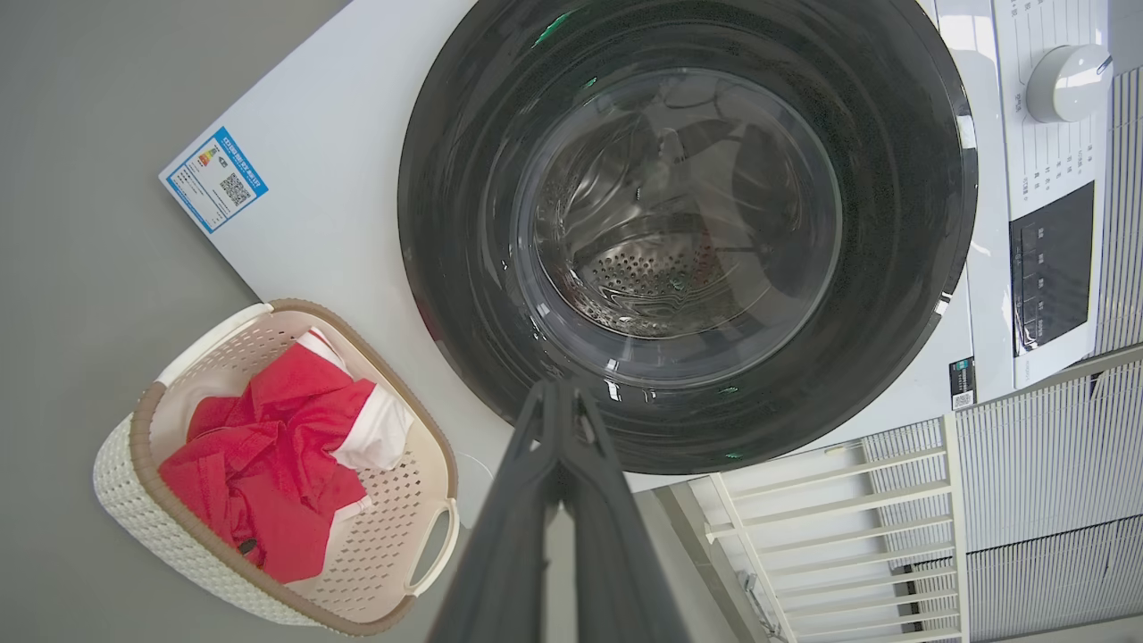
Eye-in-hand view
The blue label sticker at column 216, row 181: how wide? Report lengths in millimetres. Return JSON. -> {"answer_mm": 63}
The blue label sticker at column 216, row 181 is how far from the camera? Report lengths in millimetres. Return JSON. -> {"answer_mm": 394}
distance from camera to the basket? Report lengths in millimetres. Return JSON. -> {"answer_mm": 363}
